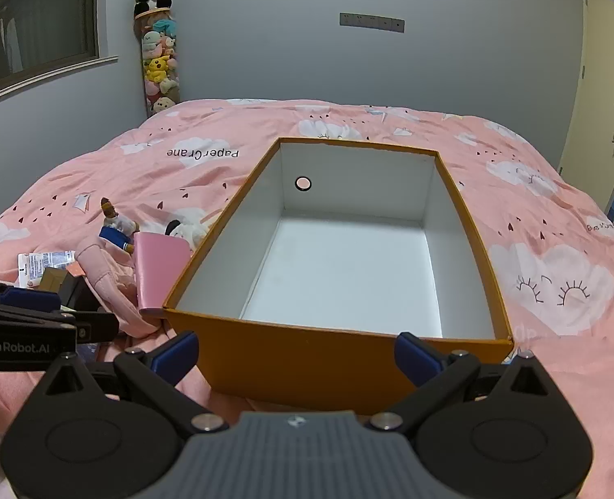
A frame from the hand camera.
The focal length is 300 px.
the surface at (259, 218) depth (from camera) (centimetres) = 35.2
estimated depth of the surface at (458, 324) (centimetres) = 24.8
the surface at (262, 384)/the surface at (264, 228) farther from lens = surface at (264, 228)
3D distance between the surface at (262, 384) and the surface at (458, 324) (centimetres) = 17.8
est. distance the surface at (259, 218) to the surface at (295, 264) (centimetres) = 7.2
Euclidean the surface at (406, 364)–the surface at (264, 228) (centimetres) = 29.2
